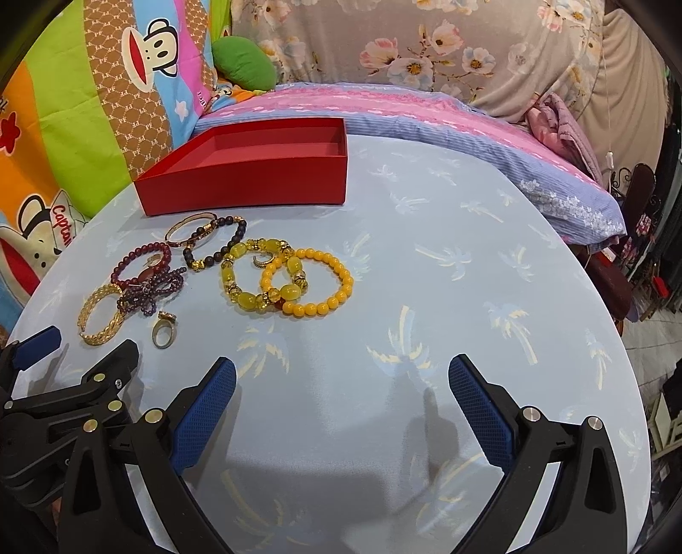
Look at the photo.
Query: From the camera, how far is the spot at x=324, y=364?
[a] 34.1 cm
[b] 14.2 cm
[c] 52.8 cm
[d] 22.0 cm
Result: b
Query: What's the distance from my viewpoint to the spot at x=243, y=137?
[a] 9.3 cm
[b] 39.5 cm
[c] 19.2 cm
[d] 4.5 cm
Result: b
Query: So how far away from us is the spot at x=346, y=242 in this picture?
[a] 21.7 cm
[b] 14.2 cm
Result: a
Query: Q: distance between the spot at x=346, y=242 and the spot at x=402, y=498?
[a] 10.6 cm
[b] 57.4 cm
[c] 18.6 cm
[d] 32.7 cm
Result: c
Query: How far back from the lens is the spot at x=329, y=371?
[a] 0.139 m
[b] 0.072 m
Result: a
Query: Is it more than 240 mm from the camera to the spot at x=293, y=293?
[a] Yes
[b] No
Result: b
